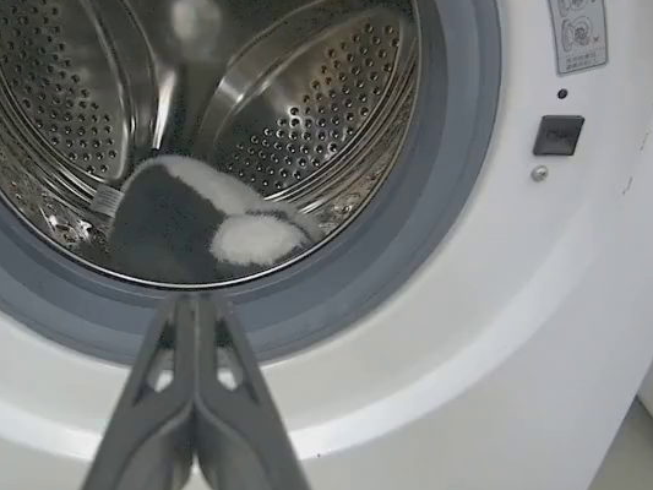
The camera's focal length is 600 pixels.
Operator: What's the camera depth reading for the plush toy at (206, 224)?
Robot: Approximately 19.3 inches.
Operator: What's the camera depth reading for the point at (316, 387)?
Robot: Approximately 16.7 inches.
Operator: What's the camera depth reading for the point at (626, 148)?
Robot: Approximately 14.0 inches.
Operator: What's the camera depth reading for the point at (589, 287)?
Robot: Approximately 15.3 inches.
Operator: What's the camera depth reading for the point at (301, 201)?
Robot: Approximately 18.9 inches.
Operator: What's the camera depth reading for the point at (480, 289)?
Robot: Approximately 15.9 inches.
